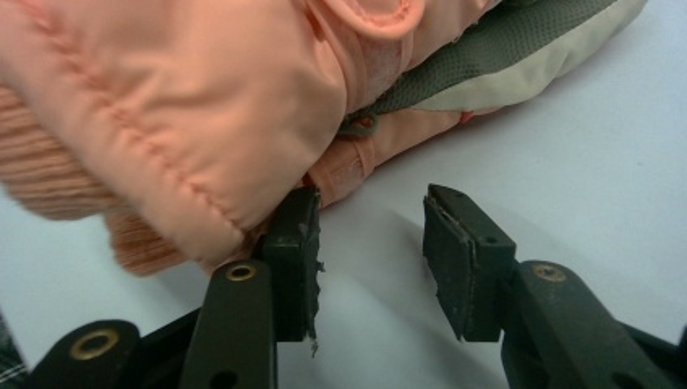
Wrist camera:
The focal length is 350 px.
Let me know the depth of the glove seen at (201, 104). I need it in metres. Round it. about 0.07 m
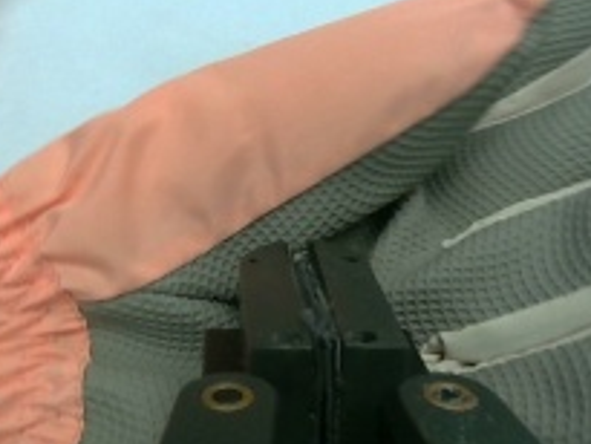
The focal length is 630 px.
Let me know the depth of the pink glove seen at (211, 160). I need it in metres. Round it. about 0.12 m
